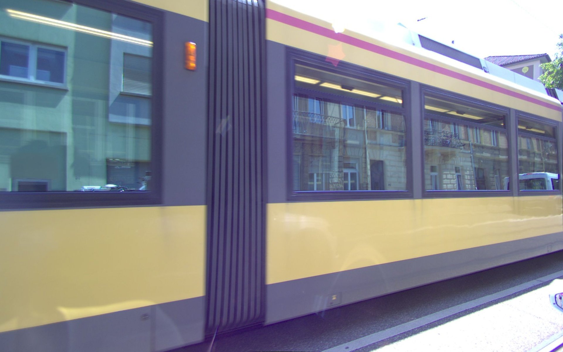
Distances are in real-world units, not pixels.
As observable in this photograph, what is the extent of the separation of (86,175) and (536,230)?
20.8ft

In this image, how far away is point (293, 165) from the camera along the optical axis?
2543 mm

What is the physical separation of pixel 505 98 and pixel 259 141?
430cm

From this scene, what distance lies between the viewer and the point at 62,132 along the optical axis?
1646 millimetres

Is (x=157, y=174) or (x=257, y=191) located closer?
(x=157, y=174)

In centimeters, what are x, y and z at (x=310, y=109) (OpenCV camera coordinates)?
(25, -62, 268)

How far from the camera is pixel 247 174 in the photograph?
2.28 m

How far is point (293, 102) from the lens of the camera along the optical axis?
2.57 meters

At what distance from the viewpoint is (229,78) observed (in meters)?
2.23

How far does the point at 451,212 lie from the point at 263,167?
105 inches

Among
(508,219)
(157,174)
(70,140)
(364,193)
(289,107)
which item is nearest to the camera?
(70,140)

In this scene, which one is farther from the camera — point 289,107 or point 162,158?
point 289,107

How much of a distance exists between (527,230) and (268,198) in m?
4.76

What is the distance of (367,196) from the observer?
9.58 feet

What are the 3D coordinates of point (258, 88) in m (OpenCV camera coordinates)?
(-0.20, -0.69, 2.33)

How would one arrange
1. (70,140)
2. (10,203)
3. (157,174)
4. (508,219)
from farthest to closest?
(508,219) > (157,174) > (70,140) > (10,203)

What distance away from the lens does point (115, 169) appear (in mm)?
1978

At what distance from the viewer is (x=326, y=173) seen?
2.66 m

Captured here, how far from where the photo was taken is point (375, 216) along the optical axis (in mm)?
2949

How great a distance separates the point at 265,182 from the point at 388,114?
473 centimetres

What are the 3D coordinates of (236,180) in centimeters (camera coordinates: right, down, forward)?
(-36, 2, 224)

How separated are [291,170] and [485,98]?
3385 mm

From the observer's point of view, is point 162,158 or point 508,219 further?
point 508,219
